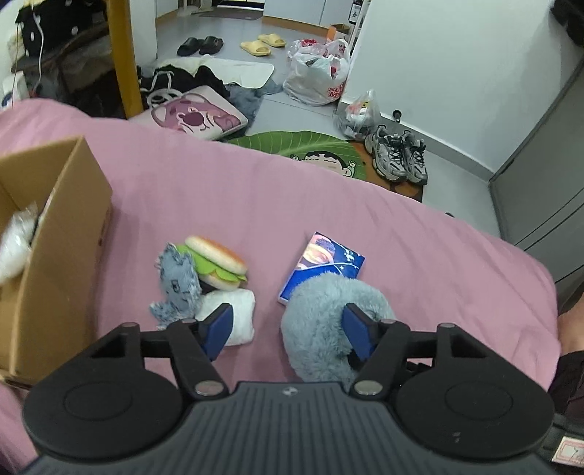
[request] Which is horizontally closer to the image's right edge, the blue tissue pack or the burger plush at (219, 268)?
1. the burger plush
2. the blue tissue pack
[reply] 2
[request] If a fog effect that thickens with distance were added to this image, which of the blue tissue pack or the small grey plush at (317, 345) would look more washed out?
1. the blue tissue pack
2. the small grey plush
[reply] 1
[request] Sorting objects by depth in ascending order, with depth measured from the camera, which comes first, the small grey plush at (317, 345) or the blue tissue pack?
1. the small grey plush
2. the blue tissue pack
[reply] 1
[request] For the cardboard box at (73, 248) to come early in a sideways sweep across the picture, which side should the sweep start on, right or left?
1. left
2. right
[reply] 1
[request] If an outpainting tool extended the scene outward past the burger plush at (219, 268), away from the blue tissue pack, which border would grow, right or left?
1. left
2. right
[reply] 1
